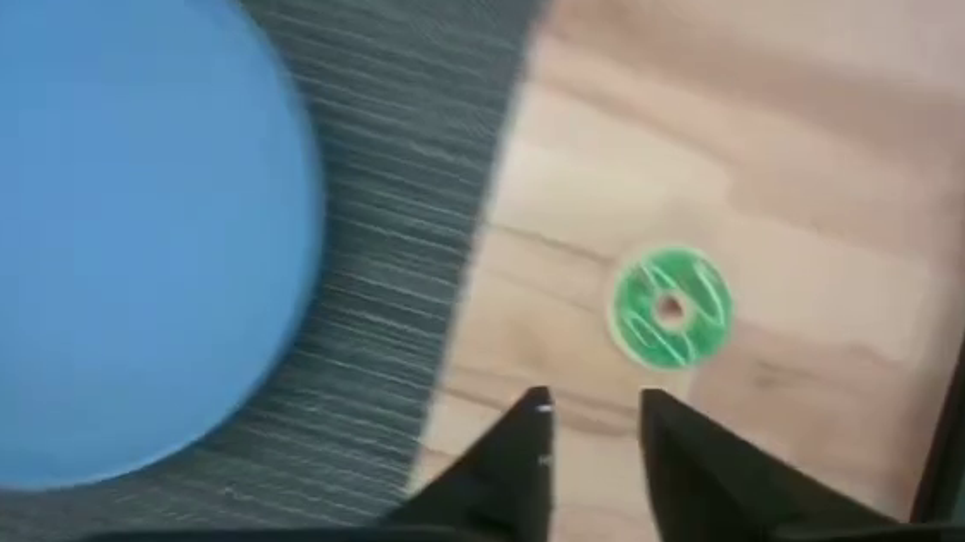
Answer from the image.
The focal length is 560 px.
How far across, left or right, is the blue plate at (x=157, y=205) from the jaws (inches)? 6.2 in left.
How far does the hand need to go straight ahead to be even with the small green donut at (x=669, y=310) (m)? 0.119 m.
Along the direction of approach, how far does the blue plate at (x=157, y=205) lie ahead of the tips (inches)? 4.6 in.
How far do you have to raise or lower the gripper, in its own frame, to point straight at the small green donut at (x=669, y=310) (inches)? 0.9 in down.
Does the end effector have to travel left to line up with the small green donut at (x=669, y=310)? No.
